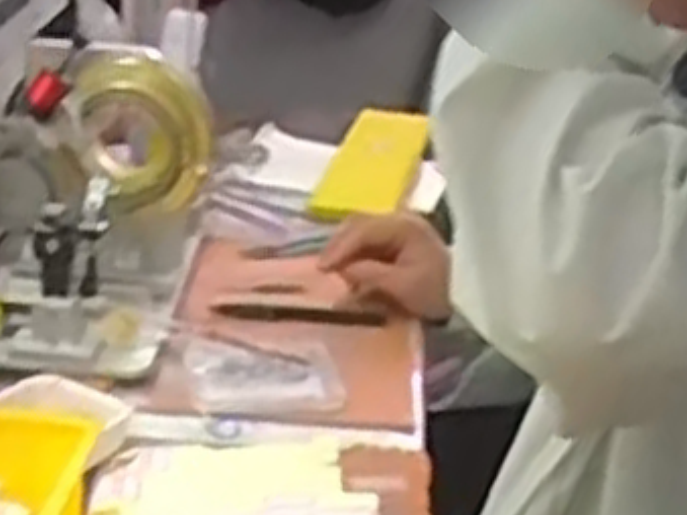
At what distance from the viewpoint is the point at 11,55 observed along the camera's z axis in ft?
3.538

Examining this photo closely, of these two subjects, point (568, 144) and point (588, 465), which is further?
point (588, 465)

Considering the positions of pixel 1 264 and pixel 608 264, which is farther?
pixel 1 264

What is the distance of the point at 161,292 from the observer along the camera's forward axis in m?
1.044

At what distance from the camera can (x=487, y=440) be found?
1.130 m

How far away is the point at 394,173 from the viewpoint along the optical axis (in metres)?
1.371

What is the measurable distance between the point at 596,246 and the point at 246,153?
0.802 meters

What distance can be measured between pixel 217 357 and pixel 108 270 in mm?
110

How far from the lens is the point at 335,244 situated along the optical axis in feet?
3.721

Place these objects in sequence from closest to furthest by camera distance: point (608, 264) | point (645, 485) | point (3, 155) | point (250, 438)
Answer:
1. point (608, 264)
2. point (645, 485)
3. point (250, 438)
4. point (3, 155)

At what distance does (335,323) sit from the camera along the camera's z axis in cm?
107.6

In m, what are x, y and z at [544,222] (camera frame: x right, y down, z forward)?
(0.087, -0.016, 0.632)

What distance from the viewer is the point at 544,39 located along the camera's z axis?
0.948 metres

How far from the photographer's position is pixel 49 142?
3.260 ft

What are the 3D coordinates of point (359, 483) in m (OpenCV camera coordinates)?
(0.009, 0.136, 0.871)

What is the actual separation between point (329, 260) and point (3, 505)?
1.405 feet

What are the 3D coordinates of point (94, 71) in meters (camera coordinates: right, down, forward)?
(-0.180, -0.134, 1.016)

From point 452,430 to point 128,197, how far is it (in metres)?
0.331

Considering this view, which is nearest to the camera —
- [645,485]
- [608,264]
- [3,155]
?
[608,264]

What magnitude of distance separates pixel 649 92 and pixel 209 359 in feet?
1.436

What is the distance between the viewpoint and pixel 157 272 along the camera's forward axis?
1.079 m

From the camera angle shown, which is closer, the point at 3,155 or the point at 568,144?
the point at 568,144

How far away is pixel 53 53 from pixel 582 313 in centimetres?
53.6
